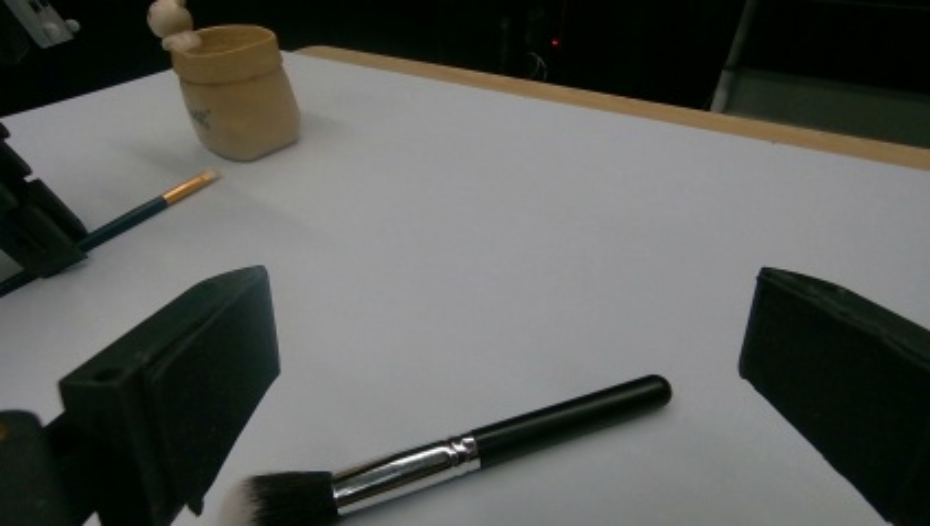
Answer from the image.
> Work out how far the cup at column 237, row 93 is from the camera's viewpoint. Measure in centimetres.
31.6 centimetres.
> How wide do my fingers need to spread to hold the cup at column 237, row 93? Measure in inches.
2.8 inches.
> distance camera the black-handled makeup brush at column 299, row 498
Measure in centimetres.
13.8 centimetres.
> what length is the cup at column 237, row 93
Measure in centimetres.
10.2 centimetres.
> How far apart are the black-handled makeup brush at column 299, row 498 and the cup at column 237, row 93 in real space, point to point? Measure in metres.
0.275 metres.
